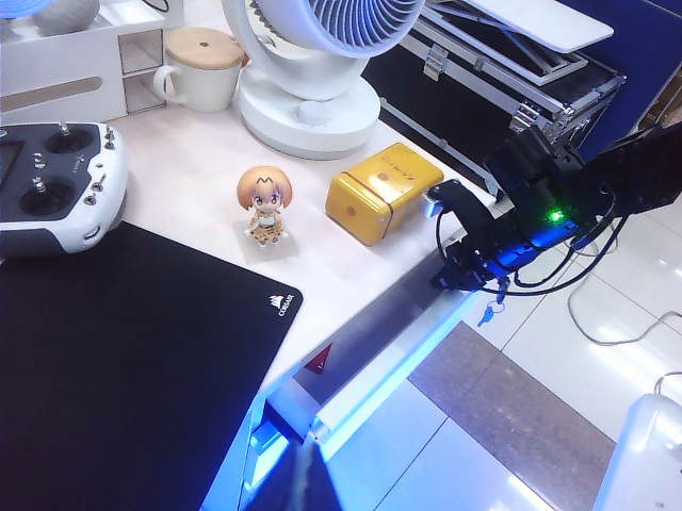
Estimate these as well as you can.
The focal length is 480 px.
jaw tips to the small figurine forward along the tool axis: 15.2 in
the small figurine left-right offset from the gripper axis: 3.2 in left
